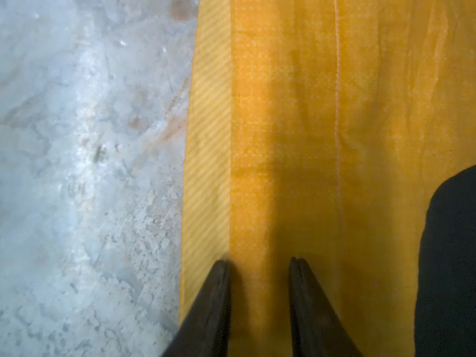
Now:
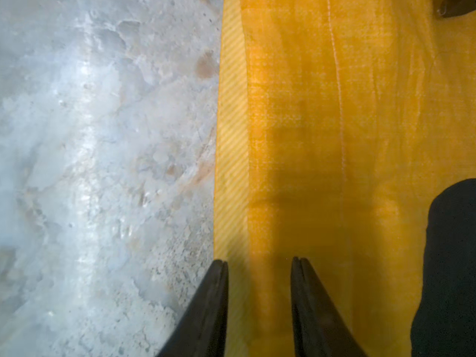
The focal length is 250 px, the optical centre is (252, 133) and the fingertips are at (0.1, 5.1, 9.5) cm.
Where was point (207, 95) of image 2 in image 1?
[181, 40]
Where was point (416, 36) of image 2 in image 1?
out of view
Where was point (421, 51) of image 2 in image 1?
[445, 6]
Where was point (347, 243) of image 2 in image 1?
[339, 220]
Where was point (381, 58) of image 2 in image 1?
[389, 8]
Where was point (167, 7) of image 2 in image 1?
out of view
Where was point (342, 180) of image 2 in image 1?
[335, 147]
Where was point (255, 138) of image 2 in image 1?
[239, 94]
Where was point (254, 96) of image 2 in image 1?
[238, 45]
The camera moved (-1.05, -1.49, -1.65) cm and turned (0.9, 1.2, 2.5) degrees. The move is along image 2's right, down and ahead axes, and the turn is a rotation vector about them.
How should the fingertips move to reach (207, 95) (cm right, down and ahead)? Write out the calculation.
Same point in image 1: (181, 40)
Lens distortion: small
With the camera's turn undone = (181, 40) rotated by (-0.9, -1.2, -2.5) degrees = (172, 47)
Disparity in y = 47 − 95 = -48 px
Pixels from centre = 47 − 133 = -86 px
Depth = (focal length × move down − pixels from centre × move ahead) ÷ disparity = (250 × (-1.49) − (-86) × (-1.65)) ÷ (-48) = (-372.5 − 141.9) ÷ (-48) = -514.4 ÷ (-48) = 10.7 cm
Right of the camera = (x − centre x) × depth ÷ focal length = (207 − 252) × 10.7 ÷ 250 = -1.9 cm
Down from the camera = (y − centre y) × depth ÷ focal length = (95 − 133) × 10.7 ÷ 250 = -1.6 cm
Offset = (right, down, depth) − fingertips = (-1.9, -1.6, 10.7) − (0.1, 5.1, 9.5) = (-2.0, -6.7, 1.2) cm
Between the fingers? no
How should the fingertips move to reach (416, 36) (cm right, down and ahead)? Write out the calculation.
Same point in image 1: out of view, so can't triangulate
Depth ≈ 12.4 cm
Right of the camera ≈ 8.2 cm
Down from the camera ≈ -4.5 cm
Offset = (right, down, depth) − fingertips = (8.2, -4.5, 12.4) − (0.1, 5.1, 9.5) = (8.1, -9.6, 2.9) cm
Between the fingers? no
